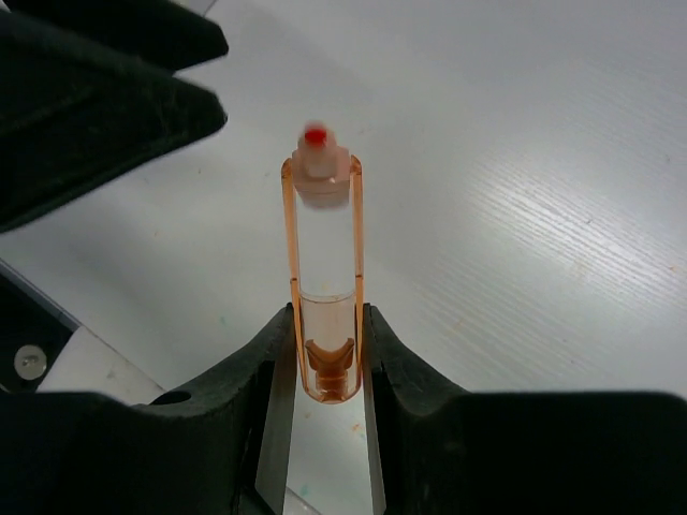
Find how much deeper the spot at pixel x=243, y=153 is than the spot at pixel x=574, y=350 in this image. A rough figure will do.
2 inches.

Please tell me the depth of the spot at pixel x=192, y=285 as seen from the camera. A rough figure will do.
13 inches.

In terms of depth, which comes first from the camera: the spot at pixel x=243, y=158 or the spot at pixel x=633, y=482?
The spot at pixel x=633, y=482.

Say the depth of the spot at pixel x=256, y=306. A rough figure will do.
13 inches.

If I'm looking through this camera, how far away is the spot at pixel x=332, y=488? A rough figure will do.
12 inches.

